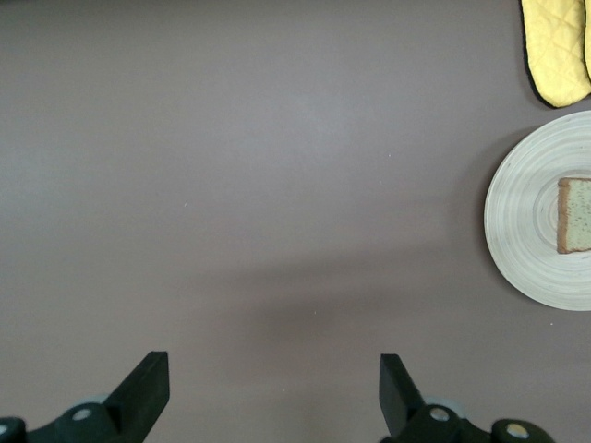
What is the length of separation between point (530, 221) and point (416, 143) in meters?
0.213

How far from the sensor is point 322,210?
569mm

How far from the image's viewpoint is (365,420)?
60.7cm

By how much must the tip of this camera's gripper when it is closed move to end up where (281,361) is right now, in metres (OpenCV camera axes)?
(-0.019, 0.166, 0.437)

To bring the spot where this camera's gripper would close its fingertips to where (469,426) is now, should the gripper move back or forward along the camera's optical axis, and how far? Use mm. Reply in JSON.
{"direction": "back", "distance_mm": 59}

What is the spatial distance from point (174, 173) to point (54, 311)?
0.321 m

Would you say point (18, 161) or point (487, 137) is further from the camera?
point (18, 161)

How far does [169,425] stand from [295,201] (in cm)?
45.1

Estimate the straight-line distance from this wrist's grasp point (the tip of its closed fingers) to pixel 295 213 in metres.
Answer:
0.415

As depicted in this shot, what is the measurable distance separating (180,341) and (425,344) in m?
0.409

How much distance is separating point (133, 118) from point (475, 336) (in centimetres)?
65.4

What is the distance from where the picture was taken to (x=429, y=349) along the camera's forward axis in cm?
58.8

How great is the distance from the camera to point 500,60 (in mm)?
532

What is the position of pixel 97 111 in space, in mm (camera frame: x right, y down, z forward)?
(-320, -182, 566)

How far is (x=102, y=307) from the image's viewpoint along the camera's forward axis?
23.78 inches

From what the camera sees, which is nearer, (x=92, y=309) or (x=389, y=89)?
(x=389, y=89)

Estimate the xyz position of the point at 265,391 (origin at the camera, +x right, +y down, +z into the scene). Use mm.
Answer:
(-56, 284, 609)

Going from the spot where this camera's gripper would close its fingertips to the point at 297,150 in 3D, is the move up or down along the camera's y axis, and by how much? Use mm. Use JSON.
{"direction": "up", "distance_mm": 179}

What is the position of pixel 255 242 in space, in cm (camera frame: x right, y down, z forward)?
(-6.9, 2.7, 57.9)

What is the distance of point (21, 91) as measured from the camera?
0.567 metres

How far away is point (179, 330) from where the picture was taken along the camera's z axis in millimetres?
603

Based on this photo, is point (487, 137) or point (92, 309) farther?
point (92, 309)

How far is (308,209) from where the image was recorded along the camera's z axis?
1.868 ft

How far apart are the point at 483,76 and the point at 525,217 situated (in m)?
0.225

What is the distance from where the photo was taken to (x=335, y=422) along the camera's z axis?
2.000 feet
